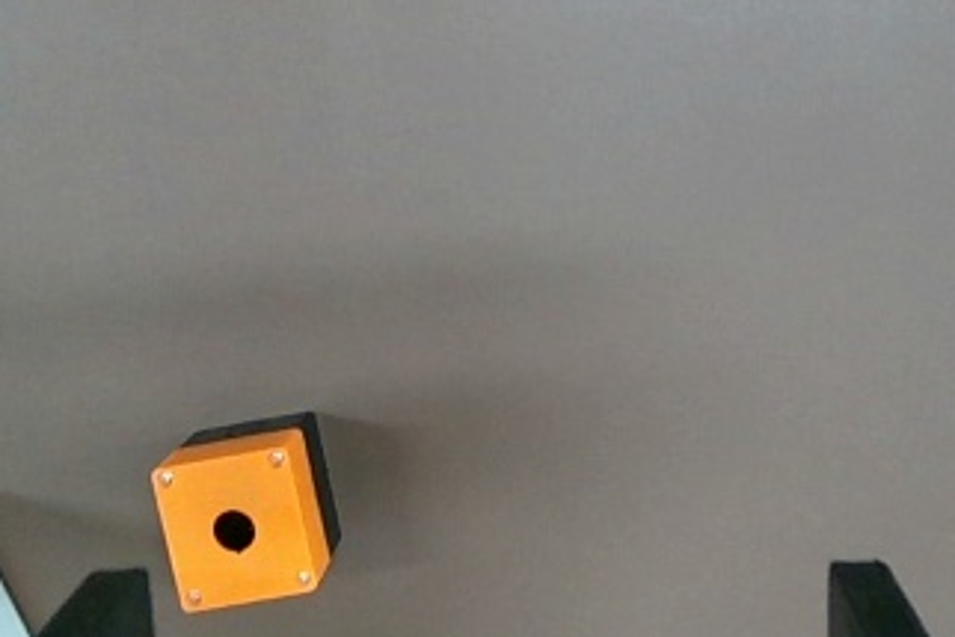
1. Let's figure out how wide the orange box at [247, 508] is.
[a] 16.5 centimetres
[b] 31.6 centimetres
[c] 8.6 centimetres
c
